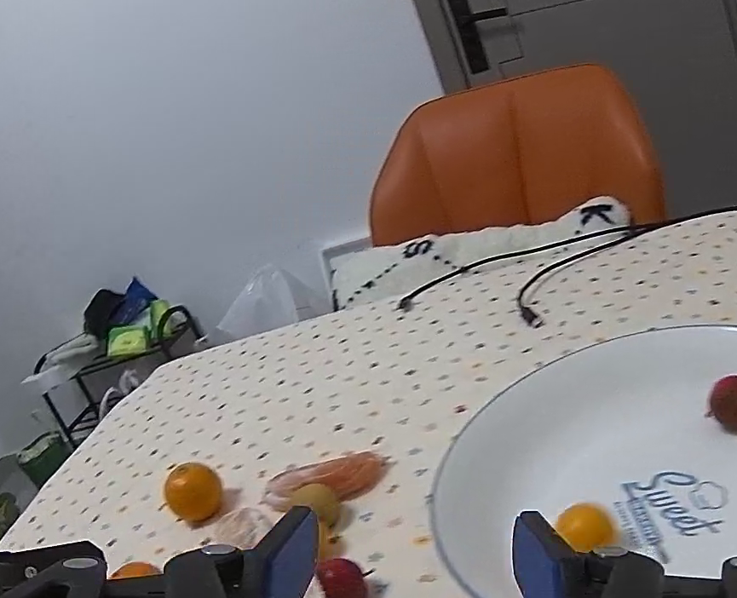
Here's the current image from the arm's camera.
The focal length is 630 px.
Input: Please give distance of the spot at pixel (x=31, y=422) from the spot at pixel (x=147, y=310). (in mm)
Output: 967
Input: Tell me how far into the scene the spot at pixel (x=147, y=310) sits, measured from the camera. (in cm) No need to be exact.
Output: 201
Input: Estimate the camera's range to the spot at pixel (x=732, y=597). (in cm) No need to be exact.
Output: 7
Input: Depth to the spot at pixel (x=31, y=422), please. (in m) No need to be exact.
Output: 2.43
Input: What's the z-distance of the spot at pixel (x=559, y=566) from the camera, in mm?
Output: 90
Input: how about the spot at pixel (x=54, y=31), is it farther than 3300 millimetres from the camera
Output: No
